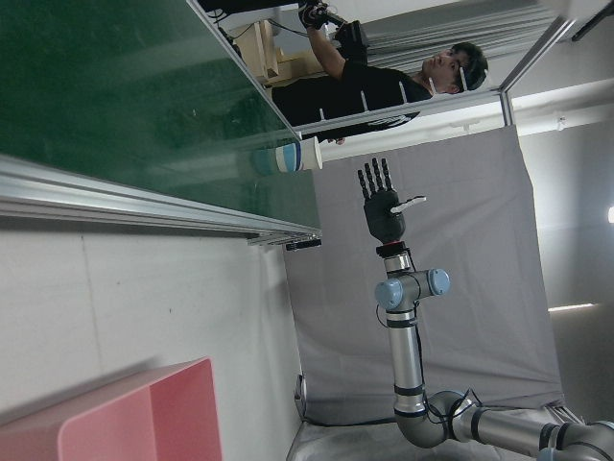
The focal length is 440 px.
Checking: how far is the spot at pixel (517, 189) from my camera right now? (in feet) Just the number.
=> 5.2
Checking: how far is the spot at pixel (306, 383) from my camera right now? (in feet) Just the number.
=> 5.6
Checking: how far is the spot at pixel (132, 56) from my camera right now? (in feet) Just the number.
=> 1.2
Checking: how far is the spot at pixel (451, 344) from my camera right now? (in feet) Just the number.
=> 5.3
